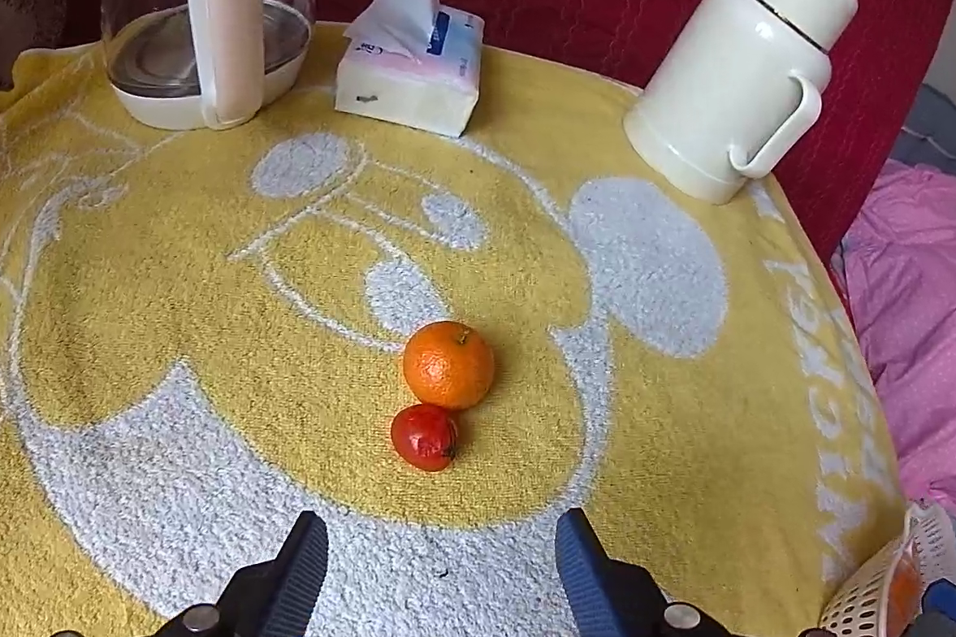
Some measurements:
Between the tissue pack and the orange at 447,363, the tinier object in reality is the orange.
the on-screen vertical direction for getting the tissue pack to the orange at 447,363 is down
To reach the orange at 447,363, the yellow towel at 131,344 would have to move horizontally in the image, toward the right.
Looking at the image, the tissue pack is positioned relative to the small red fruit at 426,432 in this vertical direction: up.
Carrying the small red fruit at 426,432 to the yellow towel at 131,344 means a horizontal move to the left in the frame.
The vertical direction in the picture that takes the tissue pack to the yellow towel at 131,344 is down.
